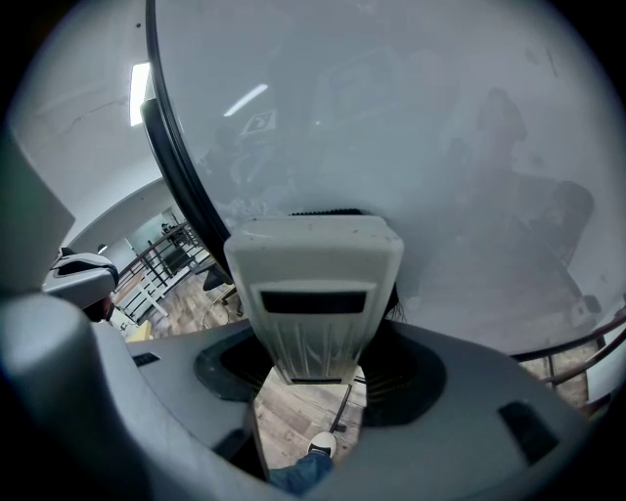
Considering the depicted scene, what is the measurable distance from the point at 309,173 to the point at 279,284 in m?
0.053

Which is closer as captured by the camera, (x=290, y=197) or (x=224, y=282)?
(x=290, y=197)

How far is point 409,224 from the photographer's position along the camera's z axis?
0.064m

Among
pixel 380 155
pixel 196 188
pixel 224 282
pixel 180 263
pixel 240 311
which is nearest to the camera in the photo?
pixel 380 155

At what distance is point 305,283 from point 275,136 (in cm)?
6.9

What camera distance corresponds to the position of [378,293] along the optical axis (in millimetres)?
52

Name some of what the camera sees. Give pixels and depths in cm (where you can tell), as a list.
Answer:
- white eraser (314, 285): 5.0 cm
- board (391, 117)

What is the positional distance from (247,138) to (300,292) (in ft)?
0.269

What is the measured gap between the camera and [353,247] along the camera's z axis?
1.78 inches

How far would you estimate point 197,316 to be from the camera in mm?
1549

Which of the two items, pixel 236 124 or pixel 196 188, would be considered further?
pixel 196 188

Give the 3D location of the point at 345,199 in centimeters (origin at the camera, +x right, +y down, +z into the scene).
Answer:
(1.4, -2.3, 6.8)

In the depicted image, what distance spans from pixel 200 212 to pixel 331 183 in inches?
5.10

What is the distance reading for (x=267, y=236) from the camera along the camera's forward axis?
0.151ft

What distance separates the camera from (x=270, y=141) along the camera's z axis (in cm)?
6.3

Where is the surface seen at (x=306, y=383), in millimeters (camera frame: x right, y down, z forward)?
(-7, 98, 84)

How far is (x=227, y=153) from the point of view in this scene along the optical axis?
2.91 inches

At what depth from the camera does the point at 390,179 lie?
0.054 metres
